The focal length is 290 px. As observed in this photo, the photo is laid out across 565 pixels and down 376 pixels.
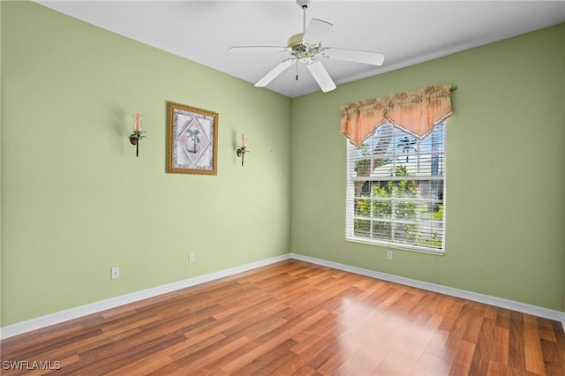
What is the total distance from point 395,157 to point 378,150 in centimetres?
25

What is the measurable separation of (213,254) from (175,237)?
1.93 ft

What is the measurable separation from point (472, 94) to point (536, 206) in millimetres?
1269

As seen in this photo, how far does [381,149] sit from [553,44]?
6.02 ft

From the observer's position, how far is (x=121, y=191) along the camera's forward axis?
2.88 metres

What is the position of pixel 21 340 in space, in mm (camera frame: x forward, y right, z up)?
(2203, -2010, -1173)

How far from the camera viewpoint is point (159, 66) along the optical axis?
3.15 metres

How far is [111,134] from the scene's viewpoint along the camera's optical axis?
2.80 metres

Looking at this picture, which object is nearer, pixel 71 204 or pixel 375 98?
pixel 71 204

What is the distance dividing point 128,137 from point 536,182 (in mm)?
3995

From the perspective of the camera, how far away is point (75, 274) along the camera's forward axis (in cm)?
259

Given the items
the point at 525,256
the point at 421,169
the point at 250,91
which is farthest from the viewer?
the point at 250,91

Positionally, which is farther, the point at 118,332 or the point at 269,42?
the point at 269,42

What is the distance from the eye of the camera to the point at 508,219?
2842mm

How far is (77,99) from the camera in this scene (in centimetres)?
259

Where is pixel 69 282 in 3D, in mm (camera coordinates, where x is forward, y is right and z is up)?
(2557, -1906, -848)

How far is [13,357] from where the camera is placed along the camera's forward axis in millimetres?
1978

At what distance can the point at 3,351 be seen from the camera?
204cm

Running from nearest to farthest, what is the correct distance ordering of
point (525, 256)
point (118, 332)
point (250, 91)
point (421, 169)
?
1. point (118, 332)
2. point (525, 256)
3. point (421, 169)
4. point (250, 91)

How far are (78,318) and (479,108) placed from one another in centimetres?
441

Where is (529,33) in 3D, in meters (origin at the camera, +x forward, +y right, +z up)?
(2.74, 2.36, 1.48)

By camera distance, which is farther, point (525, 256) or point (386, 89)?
point (386, 89)

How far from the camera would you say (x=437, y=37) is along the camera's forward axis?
2865 mm
